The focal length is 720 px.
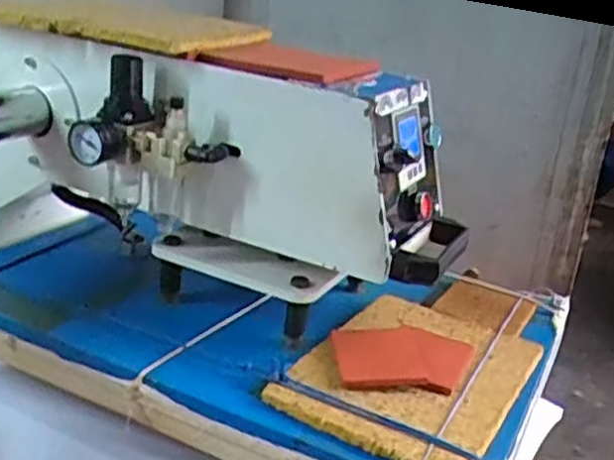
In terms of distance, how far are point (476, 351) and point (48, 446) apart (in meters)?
0.449

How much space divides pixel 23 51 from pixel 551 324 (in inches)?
25.32

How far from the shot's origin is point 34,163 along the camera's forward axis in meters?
0.804

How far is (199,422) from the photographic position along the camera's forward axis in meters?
0.624

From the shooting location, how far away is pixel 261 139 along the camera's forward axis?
2.148 feet

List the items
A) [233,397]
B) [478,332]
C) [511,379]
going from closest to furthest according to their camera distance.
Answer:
[233,397], [511,379], [478,332]

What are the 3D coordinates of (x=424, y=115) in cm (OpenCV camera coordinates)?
(11.7, -11.4, 71.4)

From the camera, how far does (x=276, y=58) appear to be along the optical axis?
0.794 metres

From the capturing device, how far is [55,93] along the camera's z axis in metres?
0.752

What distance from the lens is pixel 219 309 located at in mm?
768

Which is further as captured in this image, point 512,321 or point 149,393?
point 512,321

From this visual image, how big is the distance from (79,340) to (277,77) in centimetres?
30.5

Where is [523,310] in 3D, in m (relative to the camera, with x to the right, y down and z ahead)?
(0.247, 0.092, 0.817)

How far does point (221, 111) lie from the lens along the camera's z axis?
66.8 centimetres

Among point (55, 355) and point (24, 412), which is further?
point (24, 412)

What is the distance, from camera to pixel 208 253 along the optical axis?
2.358 feet

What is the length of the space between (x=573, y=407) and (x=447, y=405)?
2126mm

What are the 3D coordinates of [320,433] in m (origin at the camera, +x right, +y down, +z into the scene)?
(0.011, 0.165, 0.585)

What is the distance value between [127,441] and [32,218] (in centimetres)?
35.4

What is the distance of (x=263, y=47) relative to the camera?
80.3cm

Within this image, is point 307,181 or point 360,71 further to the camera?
point 360,71

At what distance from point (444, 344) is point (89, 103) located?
43.4 cm

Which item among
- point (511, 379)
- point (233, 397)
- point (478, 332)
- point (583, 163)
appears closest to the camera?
point (233, 397)
